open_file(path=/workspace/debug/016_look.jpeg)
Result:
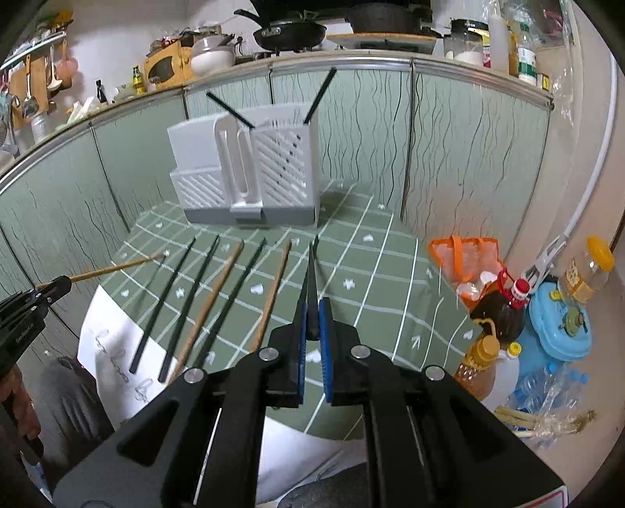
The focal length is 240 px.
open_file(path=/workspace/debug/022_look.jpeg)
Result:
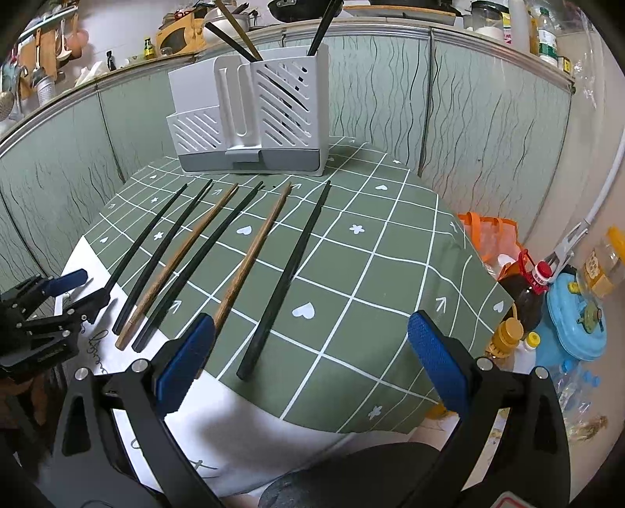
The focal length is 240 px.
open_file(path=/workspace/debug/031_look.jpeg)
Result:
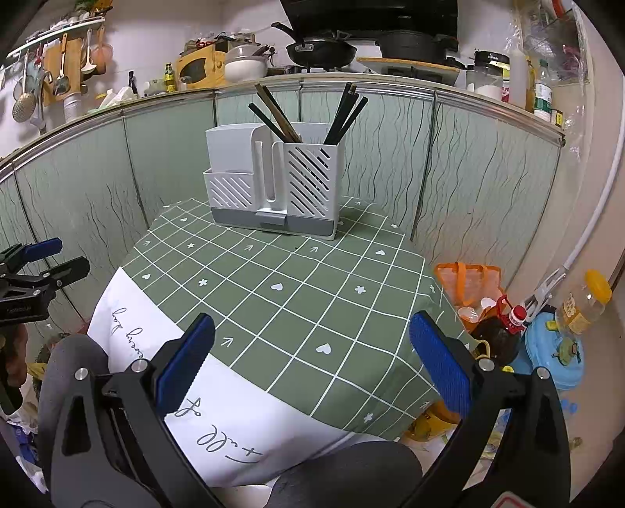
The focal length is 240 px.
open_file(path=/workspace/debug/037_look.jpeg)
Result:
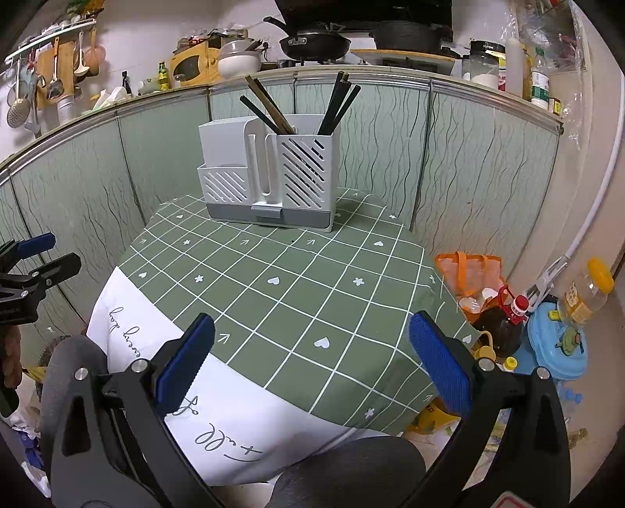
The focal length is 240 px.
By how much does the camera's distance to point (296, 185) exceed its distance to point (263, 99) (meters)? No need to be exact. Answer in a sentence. How much farther point (296, 185) is than point (263, 99) from the camera: 0.09 m.
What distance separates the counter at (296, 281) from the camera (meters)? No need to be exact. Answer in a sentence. The counter at (296, 281) lies at roughly 0.31 m from the camera.
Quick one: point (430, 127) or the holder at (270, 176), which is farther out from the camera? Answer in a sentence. Comparing the holder at (270, 176) with point (430, 127), the object at greater depth is point (430, 127).
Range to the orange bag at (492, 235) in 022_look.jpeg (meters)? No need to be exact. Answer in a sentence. The distance from the camera to the orange bag at (492, 235) in 022_look.jpeg is 0.52 m.
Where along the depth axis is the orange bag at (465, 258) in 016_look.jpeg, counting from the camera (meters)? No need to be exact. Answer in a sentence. The orange bag at (465, 258) in 016_look.jpeg has a depth from the camera of 0.59 m.
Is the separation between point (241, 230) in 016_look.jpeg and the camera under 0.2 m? no
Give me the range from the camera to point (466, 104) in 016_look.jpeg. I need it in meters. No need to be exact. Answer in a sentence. The picture puts point (466, 104) in 016_look.jpeg at a depth of 0.46 m.
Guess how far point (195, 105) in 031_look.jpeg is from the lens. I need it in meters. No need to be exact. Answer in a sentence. Along the camera's viewing axis, point (195, 105) in 031_look.jpeg is 0.80 m out.
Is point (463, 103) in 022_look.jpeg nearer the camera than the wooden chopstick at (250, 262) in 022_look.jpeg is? no
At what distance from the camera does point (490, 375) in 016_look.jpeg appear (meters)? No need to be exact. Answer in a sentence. Measured from the camera, point (490, 375) in 016_look.jpeg is 0.32 m away.
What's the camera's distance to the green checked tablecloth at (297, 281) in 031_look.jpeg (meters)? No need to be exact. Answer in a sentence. Seen from the camera, the green checked tablecloth at (297, 281) in 031_look.jpeg lies at a depth of 0.33 m.
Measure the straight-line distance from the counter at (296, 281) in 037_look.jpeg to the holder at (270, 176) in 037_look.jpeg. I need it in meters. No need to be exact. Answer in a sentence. A straight line from the counter at (296, 281) in 037_look.jpeg to the holder at (270, 176) in 037_look.jpeg would be 0.17 m long.
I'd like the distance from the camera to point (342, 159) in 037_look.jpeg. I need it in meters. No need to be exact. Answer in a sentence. The camera sees point (342, 159) in 037_look.jpeg at a depth of 0.77 m.
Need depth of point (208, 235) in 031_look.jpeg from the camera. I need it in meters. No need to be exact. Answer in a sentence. Point (208, 235) in 031_look.jpeg lies at roughly 0.42 m from the camera.
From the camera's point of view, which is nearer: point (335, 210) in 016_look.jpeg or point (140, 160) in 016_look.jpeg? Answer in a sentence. Depth-wise, of point (335, 210) in 016_look.jpeg and point (140, 160) in 016_look.jpeg, the nearer is point (335, 210) in 016_look.jpeg.
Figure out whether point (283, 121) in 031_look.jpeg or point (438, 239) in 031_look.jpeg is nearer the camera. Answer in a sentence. Of point (438, 239) in 031_look.jpeg and point (283, 121) in 031_look.jpeg, the one in front from the camera's view is point (283, 121) in 031_look.jpeg.
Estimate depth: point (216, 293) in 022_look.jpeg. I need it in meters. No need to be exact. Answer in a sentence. Point (216, 293) in 022_look.jpeg appears at a camera distance of 0.18 m.
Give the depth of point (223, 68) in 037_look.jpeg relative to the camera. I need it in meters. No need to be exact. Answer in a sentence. The camera sees point (223, 68) in 037_look.jpeg at a depth of 0.73 m.
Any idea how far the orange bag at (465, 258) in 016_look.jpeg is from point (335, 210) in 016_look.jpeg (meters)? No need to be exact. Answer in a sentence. The distance of the orange bag at (465, 258) in 016_look.jpeg from point (335, 210) in 016_look.jpeg is about 0.45 m.
